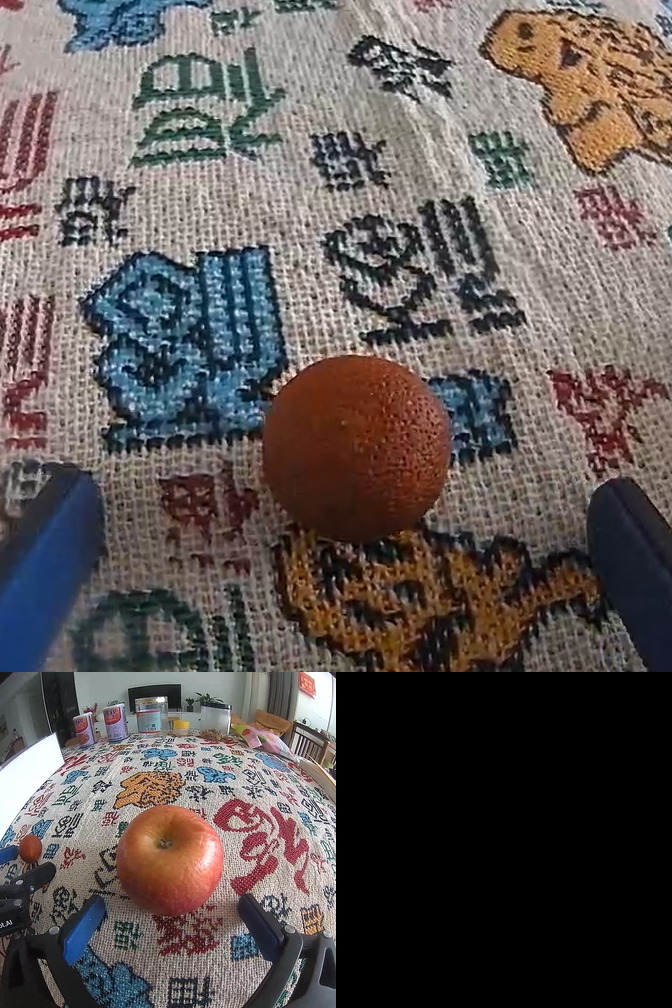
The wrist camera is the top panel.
Between the patterned tablecloth at pixel x=243, y=114 and the small rough-skinned orange fruit at pixel x=356, y=447, the one more in the foreground is the small rough-skinned orange fruit.
The width of the small rough-skinned orange fruit at pixel x=356, y=447 is 3.1 cm.
